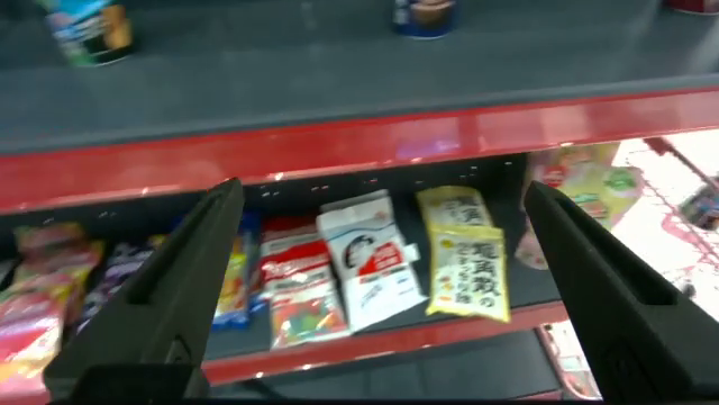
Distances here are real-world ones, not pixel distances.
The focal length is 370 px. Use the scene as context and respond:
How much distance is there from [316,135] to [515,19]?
29.7 centimetres

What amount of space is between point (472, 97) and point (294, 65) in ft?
0.545

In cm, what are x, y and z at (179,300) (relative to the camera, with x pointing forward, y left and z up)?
(8.0, 3.9, -2.0)

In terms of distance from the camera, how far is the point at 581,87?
11.88 inches

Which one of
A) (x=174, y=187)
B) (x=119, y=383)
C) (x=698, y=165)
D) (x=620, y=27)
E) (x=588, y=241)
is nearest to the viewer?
(x=119, y=383)

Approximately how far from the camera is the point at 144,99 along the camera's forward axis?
0.306 meters

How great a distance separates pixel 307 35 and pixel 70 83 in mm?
229

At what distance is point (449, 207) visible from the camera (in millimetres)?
746

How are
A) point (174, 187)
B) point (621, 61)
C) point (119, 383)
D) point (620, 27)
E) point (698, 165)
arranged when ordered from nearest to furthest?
1. point (119, 383)
2. point (174, 187)
3. point (621, 61)
4. point (620, 27)
5. point (698, 165)

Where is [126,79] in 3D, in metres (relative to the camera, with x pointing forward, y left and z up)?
(0.334, 0.214, 0.121)

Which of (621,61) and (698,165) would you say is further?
(698,165)

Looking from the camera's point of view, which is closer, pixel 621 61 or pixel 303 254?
pixel 621 61

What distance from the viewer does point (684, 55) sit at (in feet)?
1.112

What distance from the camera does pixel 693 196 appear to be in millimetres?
610

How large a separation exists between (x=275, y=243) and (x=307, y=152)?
43.1cm

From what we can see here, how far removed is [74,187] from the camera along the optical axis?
0.269 m

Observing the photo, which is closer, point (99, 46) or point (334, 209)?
point (99, 46)

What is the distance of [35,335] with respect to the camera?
22.38 inches

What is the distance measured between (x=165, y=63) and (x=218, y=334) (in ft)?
1.361

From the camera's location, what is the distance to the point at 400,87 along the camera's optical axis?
1.016ft

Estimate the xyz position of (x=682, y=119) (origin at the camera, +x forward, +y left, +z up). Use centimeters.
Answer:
(31.8, -28.3, 8.0)

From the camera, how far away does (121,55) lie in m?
0.359
